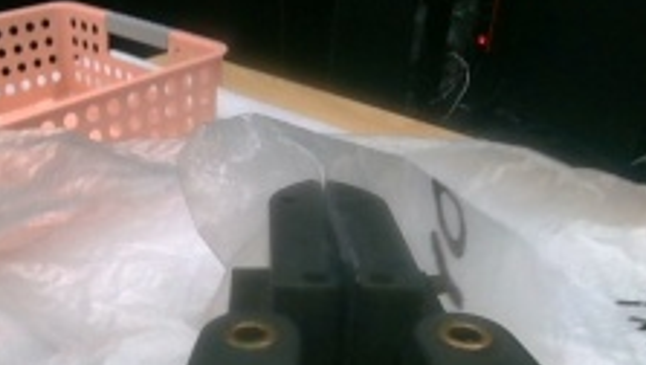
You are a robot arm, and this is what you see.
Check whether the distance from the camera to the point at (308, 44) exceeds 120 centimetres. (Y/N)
Y.
